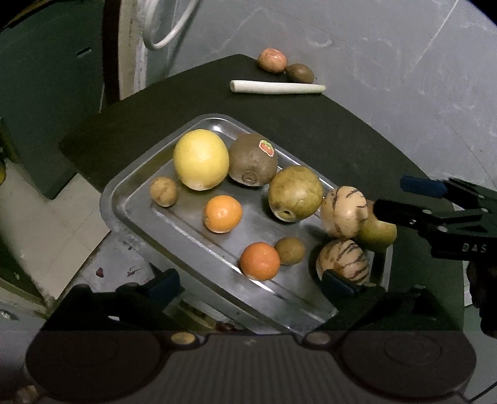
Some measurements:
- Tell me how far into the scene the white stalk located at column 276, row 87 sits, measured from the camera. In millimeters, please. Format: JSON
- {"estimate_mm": 385}
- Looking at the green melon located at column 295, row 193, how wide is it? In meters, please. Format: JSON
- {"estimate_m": 0.060}
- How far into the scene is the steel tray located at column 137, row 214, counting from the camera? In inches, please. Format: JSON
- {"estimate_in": 8.3}
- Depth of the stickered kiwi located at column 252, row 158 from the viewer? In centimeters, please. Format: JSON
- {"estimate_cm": 23.2}
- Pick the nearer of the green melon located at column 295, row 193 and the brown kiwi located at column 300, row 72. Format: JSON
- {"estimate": "green melon"}
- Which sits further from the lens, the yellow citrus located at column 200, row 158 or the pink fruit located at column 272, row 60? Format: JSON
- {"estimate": "pink fruit"}
